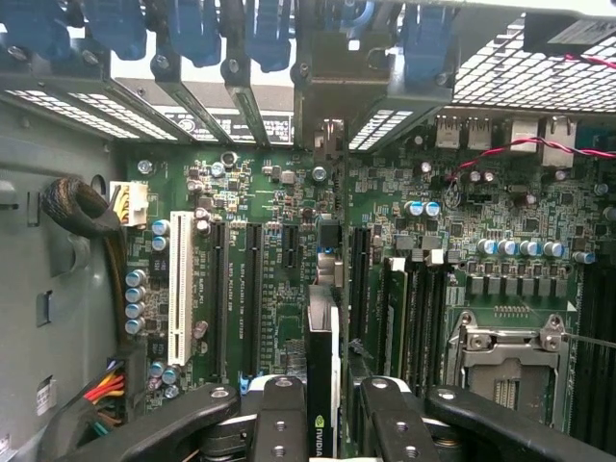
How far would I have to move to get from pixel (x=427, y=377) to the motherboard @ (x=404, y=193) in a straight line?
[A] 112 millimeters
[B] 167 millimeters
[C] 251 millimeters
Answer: [A]
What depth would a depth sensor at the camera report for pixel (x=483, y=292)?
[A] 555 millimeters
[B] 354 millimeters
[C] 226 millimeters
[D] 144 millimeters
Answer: [C]
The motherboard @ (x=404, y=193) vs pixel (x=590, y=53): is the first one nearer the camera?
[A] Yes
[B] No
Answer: [B]
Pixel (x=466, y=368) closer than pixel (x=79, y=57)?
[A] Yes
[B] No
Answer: [B]
